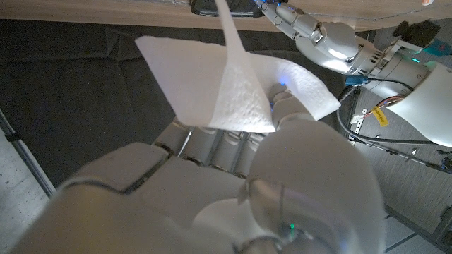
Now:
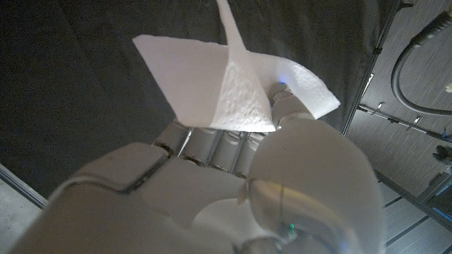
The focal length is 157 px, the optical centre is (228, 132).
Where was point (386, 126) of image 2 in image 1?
[386, 158]
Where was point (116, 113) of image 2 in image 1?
[144, 138]
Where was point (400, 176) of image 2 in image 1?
[409, 210]
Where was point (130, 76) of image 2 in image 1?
[158, 111]
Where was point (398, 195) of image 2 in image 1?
[411, 231]
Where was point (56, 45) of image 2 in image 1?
[112, 90]
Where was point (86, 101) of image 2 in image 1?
[124, 128]
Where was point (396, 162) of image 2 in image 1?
[403, 195]
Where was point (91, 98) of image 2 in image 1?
[128, 126]
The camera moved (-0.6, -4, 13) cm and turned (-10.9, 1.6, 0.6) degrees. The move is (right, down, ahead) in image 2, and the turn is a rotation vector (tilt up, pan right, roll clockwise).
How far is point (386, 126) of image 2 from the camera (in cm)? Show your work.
Match in image 1: (386, 158)
Lens distortion: small
With the camera's turn undone = (386, 158) rotated by (10.9, -1.6, -0.6) degrees = (376, 126)
Parallax in x = 376 - 386 = -10 px
Pixels from centre = 376 - 228 = 148 px
Depth = (focal length * move right - pixels from centre * move ahead) / parallax = (157 * (-0.6) - 148 * 13) / (-10) = (-94.2 - 1924) / (-10) = -2018.2 / (-10) = 201.8 cm
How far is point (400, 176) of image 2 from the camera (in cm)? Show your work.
Match in image 1: (409, 210)
Lens distortion: small, but non-square pixels can throw off triangulation
Estimated depth ≈ 207.7 cm
